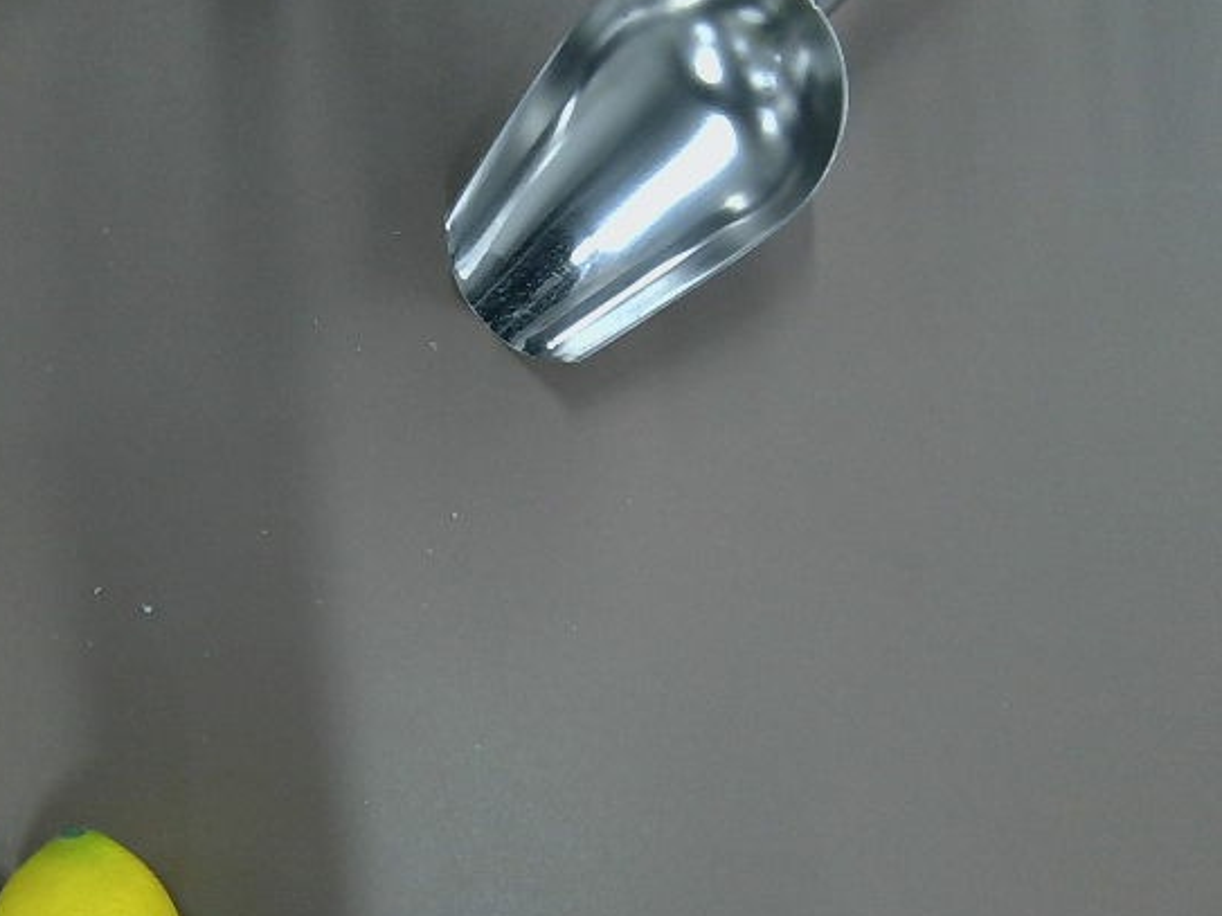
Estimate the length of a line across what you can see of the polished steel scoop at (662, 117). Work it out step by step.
True span ≈ 9.5 cm
Opposite edges: (573, 28), (775, 230)
Span in the image = √((775 − 573)² + (230 − 28)²) = 286 px
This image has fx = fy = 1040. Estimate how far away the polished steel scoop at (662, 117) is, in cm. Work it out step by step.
Depth = focal length × true span ÷ span in the image = 1040 × 9.5 ÷ 286 = 34.5 cm
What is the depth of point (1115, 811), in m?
0.390
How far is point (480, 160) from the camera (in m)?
0.379
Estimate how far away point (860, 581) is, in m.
0.385
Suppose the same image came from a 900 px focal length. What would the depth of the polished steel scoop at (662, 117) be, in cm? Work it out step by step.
Depth = focal length × true span ÷ span in the image = 900 × 9.5 ÷ 286 = 29.9 cm
